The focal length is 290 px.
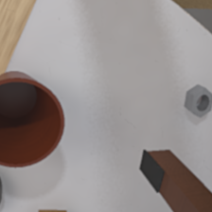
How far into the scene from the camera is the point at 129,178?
36.2 centimetres

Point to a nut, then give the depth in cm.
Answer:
(203, 102), 35.5 cm

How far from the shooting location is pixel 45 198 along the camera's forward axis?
33.2 centimetres

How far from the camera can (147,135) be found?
1.146 feet

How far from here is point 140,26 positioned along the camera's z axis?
0.305 m

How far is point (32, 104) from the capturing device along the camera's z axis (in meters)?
0.286

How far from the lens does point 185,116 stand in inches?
14.17

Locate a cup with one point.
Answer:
[16, 121]
